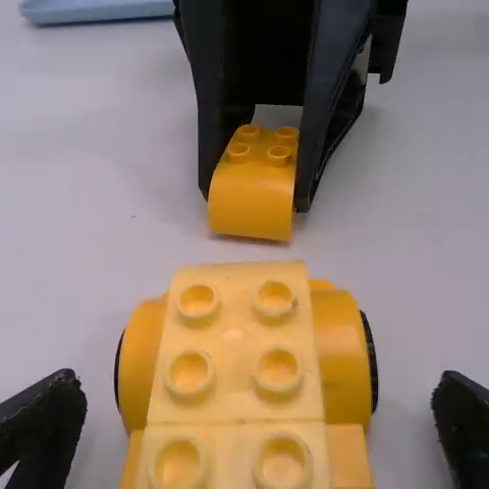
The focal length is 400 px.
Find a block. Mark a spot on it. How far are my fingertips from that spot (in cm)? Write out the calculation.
Where the fingertips would meet: pixel (256, 392), depth ≈ 9.5 cm
Block: pixel (254, 204), depth ≈ 14.8 cm
Ahead = object depth - fingertip depth = 14.8 - 9.5 = 5.3 cm
Right of the fingertips ≈ -0.1 cm
Down from the fingertips ≈ -5.1 cm
Distance = √(ahead² + right² + down²) = √(5.3² + (-0.1)² + (-5.1)²) = 7.4 cm
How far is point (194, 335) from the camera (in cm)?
8.3
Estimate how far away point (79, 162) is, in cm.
21.1
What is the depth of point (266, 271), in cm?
9.5
